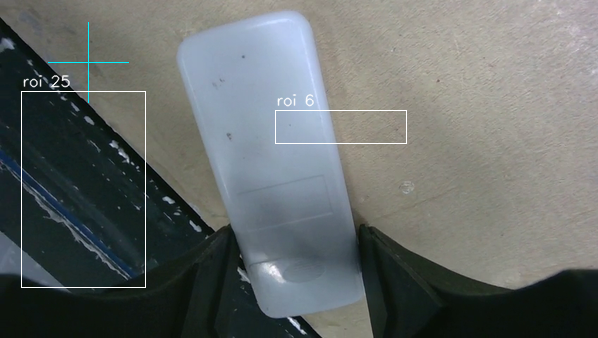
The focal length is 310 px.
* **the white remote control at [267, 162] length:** 13 centimeters
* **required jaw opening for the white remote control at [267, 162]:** 5 centimeters
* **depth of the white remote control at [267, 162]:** 13 centimeters
